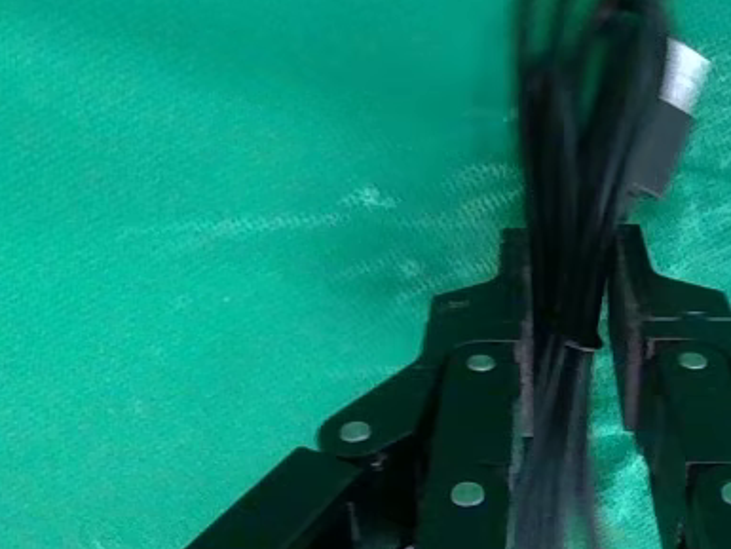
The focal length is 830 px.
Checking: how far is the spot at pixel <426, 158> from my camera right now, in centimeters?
roughly 16.7 centimeters
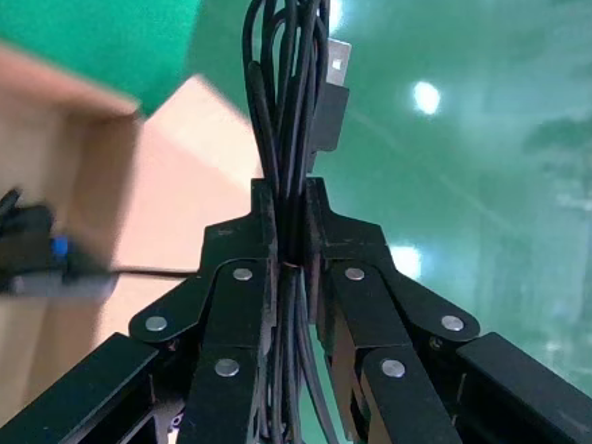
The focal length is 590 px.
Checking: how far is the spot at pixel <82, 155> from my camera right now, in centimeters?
roughly 37.4 centimeters
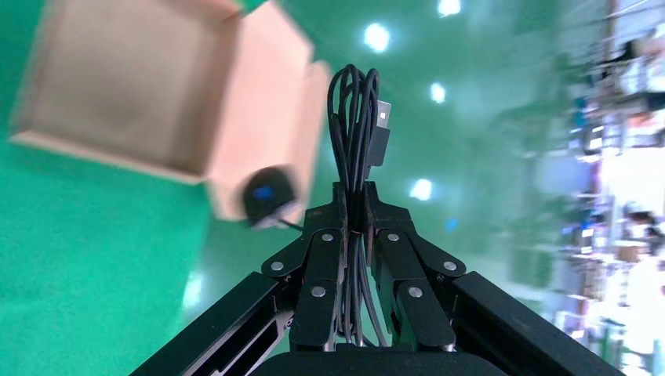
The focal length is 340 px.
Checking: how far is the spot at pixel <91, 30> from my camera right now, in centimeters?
roughly 36.0 centimeters
